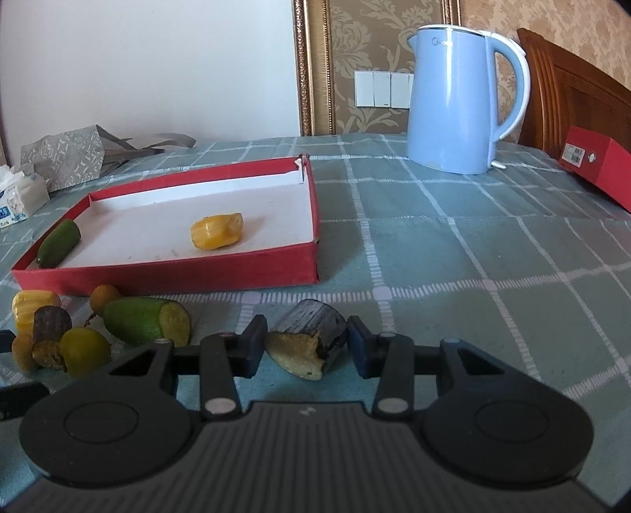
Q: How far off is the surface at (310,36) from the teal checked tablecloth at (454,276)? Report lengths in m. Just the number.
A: 0.613
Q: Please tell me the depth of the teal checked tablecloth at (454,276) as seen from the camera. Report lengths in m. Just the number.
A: 0.207
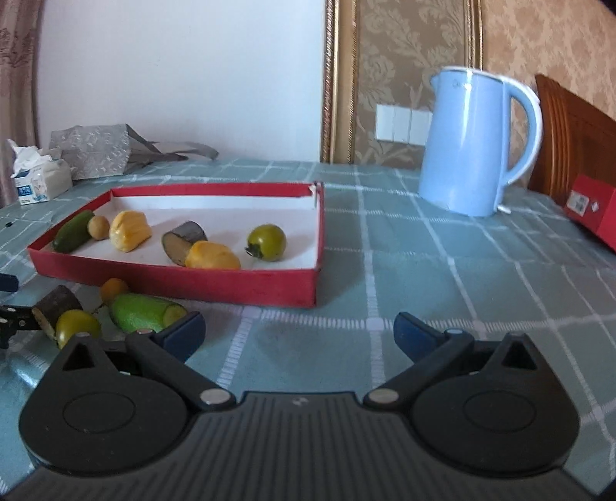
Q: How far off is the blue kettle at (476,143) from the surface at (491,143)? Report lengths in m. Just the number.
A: 0.026
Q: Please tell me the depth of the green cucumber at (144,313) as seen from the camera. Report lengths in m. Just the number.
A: 0.159
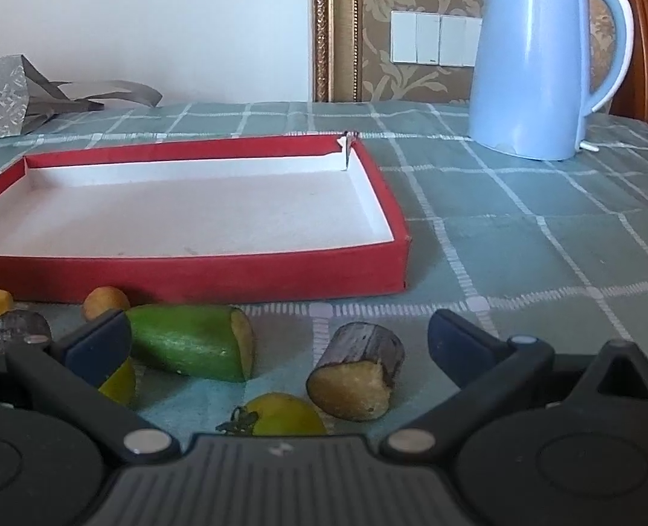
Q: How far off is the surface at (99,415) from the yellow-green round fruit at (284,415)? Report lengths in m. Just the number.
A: 0.093
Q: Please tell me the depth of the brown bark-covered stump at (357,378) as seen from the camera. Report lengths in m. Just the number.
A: 0.172
